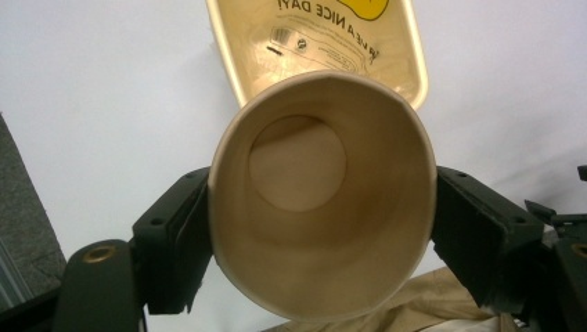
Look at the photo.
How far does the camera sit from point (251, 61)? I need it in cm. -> 35.6cm
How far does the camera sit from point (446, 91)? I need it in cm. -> 41.0cm
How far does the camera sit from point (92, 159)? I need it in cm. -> 36.0cm
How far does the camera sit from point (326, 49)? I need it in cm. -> 35.6cm
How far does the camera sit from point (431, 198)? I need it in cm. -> 9.1cm
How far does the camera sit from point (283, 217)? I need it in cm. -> 15.7cm
